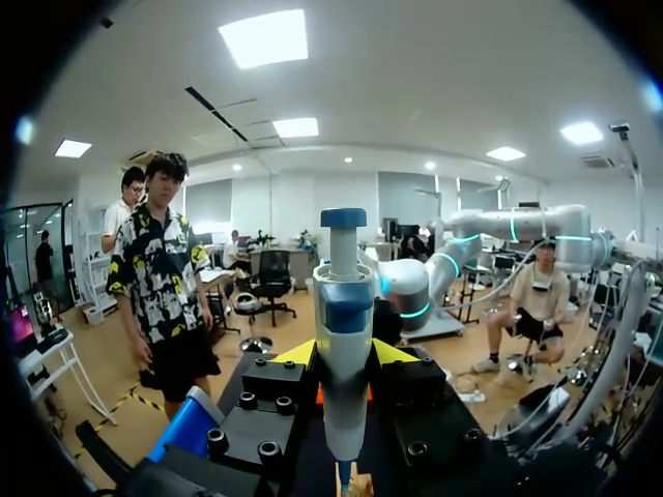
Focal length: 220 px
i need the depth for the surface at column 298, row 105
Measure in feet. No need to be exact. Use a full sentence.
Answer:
From where the picture was taken, the surface at column 298, row 105 is about 7 ft away.
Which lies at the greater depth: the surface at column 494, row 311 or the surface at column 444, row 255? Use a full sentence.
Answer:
Looking at the surface at column 494, row 311 and the surface at column 444, row 255, the one further back is the surface at column 494, row 311.
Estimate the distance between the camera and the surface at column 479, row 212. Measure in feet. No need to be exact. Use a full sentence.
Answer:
The surface at column 479, row 212 sits 2 ft from the camera.
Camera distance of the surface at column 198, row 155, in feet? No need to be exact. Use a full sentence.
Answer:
The surface at column 198, row 155 has a depth from the camera of 10 ft.
